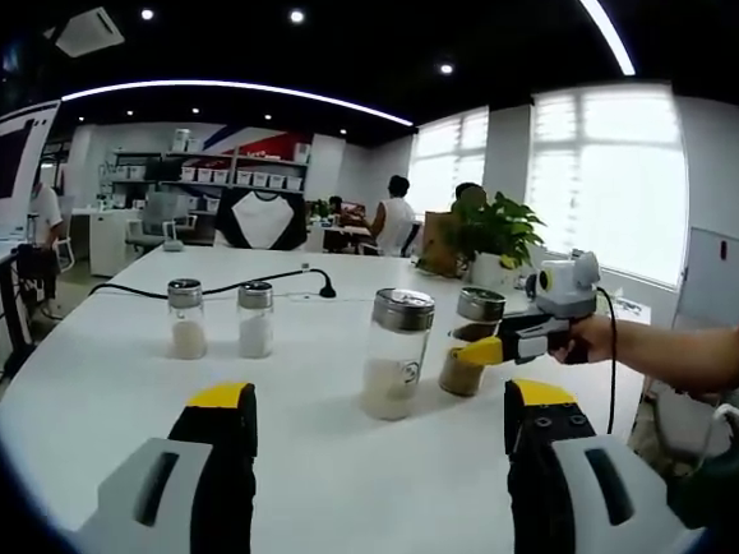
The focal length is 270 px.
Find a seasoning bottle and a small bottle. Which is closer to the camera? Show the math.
Seasoning bottle: pixel (403, 312), depth ≈ 21.2 cm
Small bottle: pixel (185, 299), depth ≈ 23.3 cm
Comparison: 21.2 < 23.3
Closer to the camera: seasoning bottle
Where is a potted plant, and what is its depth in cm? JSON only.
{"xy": [494, 235], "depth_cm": 90.0}
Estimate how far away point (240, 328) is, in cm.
28.6
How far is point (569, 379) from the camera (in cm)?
31.6
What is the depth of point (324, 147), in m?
4.885
